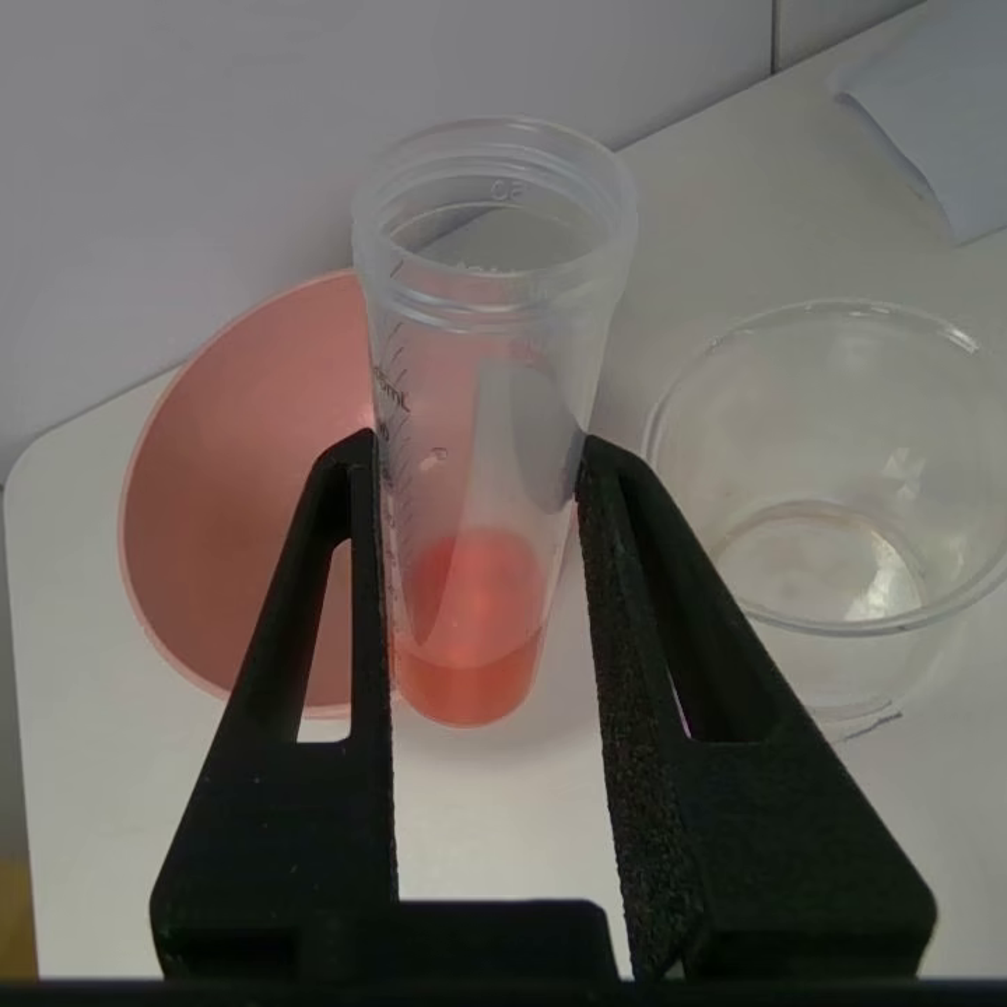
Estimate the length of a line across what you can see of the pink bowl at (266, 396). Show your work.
Actual span ≈ 13.3 cm
Opposite edges: (148, 631), (338, 273)
Span in the image = √((338 − 148)² + (631 − 273)²) = 405 px
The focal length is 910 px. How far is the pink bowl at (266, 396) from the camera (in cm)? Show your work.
Depth = focal length × actual span ÷ span in the image = 910 × 13.3 ÷ 405 = 29.9 cm
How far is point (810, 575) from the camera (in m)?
0.29
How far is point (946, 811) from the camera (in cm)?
24.8
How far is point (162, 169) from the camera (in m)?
0.33
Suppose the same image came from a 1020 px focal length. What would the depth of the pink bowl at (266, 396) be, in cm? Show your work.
Depth = focal length × actual span ÷ span in the image = 1020 × 13.3 ÷ 405 = 33.5 cm
